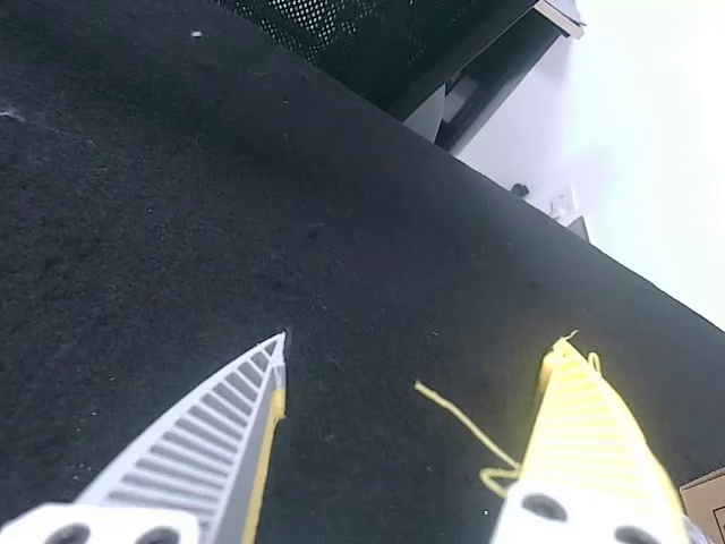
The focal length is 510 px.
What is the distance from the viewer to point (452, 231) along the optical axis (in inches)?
13.85

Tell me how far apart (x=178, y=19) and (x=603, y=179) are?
1362mm

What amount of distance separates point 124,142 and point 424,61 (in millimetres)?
268

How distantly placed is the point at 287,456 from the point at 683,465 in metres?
0.271

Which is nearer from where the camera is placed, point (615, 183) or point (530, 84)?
point (615, 183)

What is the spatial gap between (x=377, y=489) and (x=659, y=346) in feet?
0.996

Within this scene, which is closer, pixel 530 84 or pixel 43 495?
pixel 43 495

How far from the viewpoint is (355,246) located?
0.290 meters

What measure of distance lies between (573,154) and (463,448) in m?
1.635

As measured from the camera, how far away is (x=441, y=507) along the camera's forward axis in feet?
0.712

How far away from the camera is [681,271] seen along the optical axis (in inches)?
40.46

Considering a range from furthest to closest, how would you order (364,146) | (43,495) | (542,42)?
(542,42)
(364,146)
(43,495)

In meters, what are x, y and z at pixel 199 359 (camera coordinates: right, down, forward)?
(-0.058, 0.037, 0.202)

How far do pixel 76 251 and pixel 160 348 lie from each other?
0.171ft

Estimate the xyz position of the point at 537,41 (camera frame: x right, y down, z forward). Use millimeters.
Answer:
(569, -676, 1555)

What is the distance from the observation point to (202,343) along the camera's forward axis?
20.7cm

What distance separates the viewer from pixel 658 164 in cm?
124.2

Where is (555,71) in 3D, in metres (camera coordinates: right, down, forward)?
(0.641, -0.601, 1.599)

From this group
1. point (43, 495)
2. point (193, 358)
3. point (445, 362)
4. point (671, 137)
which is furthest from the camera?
point (671, 137)

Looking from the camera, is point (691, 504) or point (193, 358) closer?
point (193, 358)

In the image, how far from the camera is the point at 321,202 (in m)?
0.298

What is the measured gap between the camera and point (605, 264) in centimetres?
44.2

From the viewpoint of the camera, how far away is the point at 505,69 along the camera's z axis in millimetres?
1645
